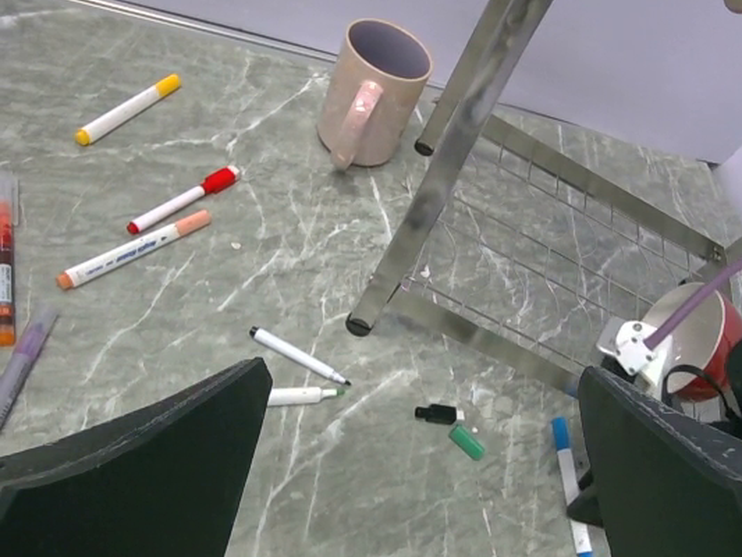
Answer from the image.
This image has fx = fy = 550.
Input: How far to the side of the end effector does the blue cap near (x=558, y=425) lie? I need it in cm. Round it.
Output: 11 centimeters to the right
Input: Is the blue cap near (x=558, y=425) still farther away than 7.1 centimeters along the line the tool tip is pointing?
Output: yes
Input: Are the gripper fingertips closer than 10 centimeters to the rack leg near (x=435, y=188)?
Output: no
